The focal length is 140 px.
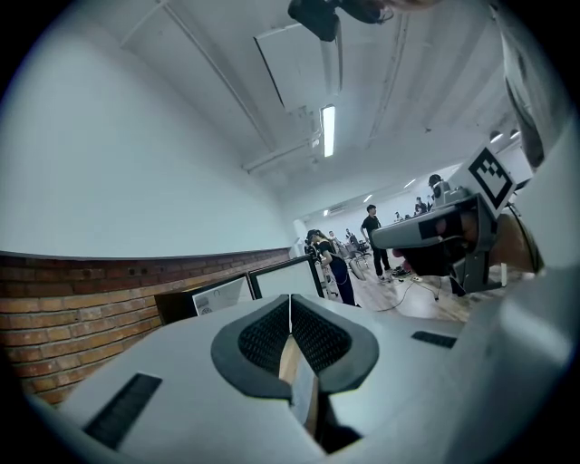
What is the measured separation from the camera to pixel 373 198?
3.71 m

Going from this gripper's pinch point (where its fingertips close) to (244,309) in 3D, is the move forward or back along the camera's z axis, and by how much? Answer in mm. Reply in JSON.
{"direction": "back", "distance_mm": 31}

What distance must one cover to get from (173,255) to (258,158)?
204.4cm

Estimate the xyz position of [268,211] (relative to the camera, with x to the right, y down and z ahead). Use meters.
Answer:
(-0.430, -0.370, 2.515)

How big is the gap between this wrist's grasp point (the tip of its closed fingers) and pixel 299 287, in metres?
0.75

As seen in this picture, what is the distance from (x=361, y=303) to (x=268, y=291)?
7.415ft

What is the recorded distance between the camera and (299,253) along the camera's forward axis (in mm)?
3339

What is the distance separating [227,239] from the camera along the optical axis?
3.892 ft

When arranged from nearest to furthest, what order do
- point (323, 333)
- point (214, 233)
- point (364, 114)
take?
1. point (323, 333)
2. point (214, 233)
3. point (364, 114)

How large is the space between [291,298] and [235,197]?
164.4cm

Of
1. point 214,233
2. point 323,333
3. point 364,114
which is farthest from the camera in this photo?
point 364,114

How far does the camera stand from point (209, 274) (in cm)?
97.6

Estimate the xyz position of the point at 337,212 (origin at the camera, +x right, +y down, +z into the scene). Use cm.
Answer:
(146.0, -60.2, 421.0)

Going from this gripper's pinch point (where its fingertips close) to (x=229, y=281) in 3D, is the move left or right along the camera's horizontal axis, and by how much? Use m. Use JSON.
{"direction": "left", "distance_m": 0.321}

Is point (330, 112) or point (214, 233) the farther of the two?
point (330, 112)

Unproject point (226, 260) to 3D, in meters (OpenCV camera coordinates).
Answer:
(-0.629, 0.280, 1.222)

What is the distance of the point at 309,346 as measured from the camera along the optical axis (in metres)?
0.08

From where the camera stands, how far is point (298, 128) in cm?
200.6

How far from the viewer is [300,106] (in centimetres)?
126.5

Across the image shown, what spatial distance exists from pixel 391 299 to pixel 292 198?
3030 millimetres

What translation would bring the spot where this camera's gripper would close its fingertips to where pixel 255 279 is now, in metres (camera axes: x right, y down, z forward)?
(-0.220, 0.227, 0.645)

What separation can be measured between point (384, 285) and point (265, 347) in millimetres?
3272

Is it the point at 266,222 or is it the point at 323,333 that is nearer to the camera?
the point at 323,333

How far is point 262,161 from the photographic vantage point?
2.06 m

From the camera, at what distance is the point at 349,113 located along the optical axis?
185.4 cm

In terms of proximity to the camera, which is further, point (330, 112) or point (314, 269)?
point (330, 112)

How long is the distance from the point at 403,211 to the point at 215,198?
4.92 m
